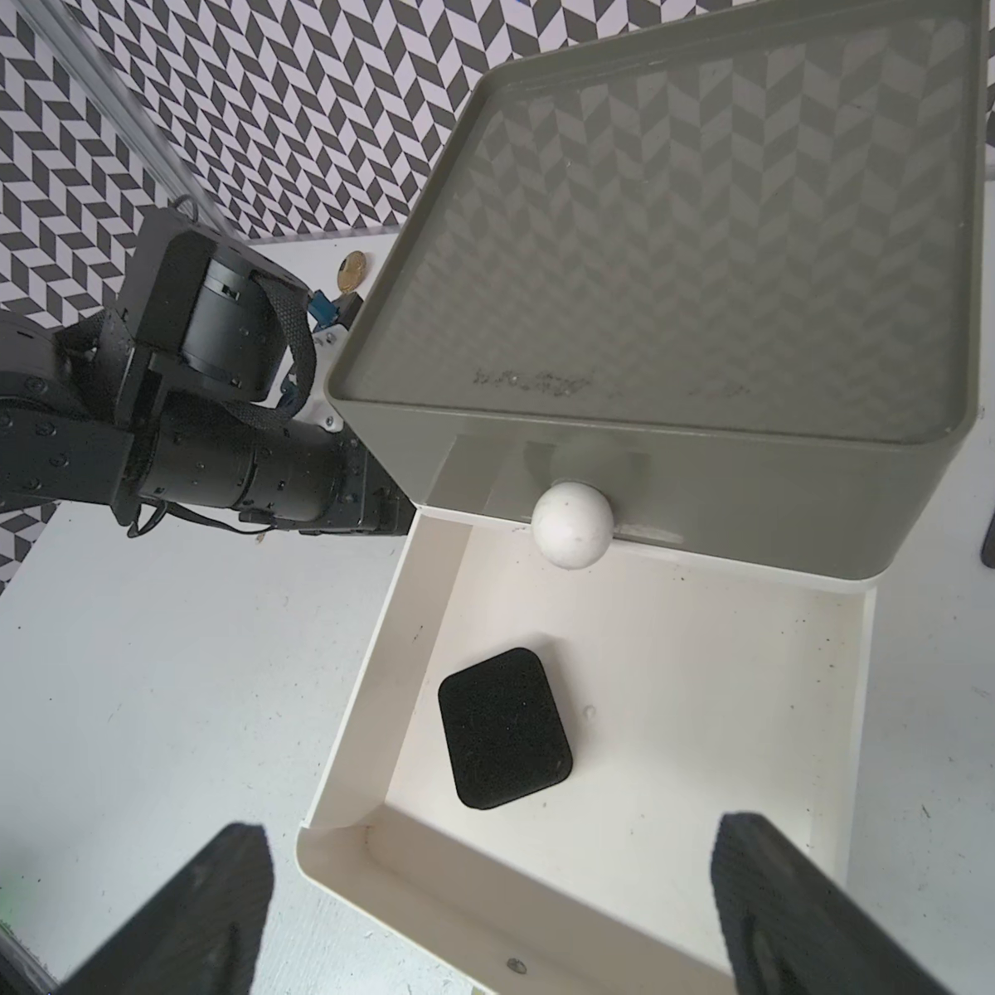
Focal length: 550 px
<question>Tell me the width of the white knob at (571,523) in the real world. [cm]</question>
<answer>Roughly 2.7 cm.</answer>
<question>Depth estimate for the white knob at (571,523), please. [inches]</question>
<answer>Roughly 7.1 in.</answer>
